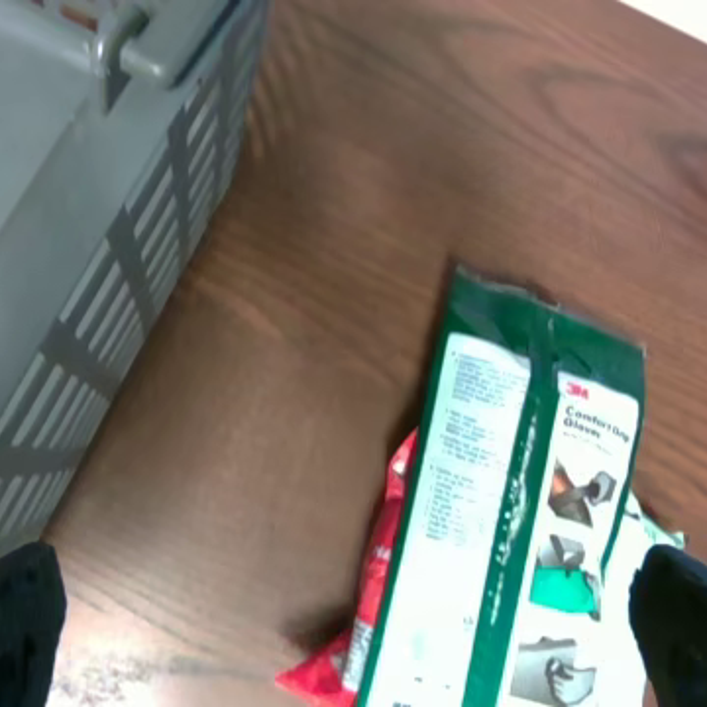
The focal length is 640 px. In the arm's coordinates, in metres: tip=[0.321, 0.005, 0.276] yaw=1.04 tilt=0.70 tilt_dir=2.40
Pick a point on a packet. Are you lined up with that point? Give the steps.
Packet: at (488, 639)
Spot straight below the gripper: (252, 520)
Error right in the image ≈ 0.121 m
Error up in the image ≈ -0.058 m
Image right, in the arm's axes = (cos(yaw), sin(yaw)) = (cos(1.04), sin(1.04)) = (0.506, 0.862)
Image up, in the arm's axes = (-sin(yaw), cos(yaw)) = (-0.862, 0.506)
Move = error right * image right + error up * image up = 0.121 * (0.506, 0.862) + (-0.058) * (-0.862, 0.506) = (0.111, 0.075) m
New position = tip + move = (0.321, 0.005) + (0.111, 0.075) = (0.432, 0.080) m
Distance to move = sqrt(0.111^2 + 0.075^2) = 0.134 m
Lined up (within 0.02 m)? 0.134 >= 0.02, so no
